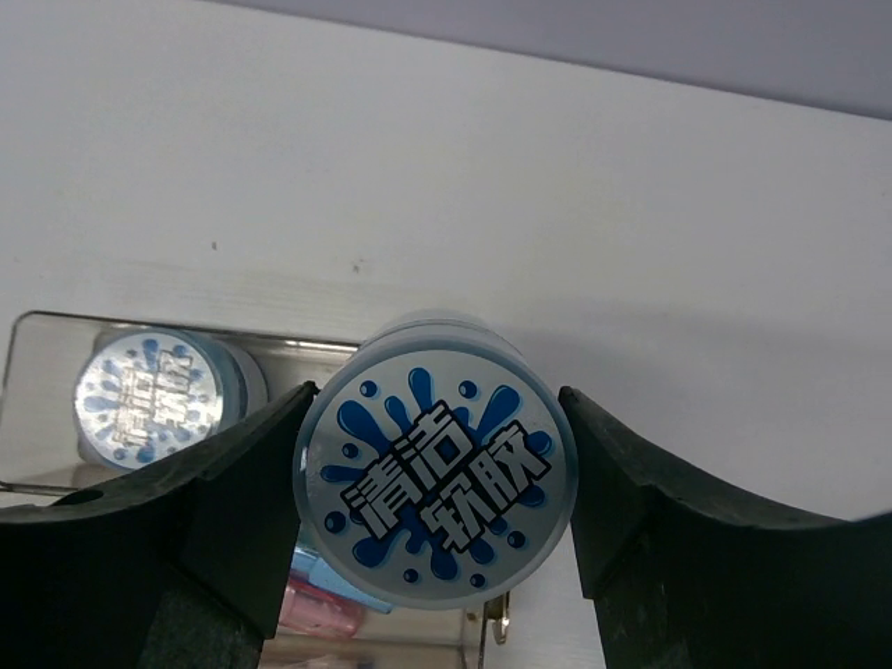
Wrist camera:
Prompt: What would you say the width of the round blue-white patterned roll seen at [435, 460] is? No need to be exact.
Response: about 6 cm

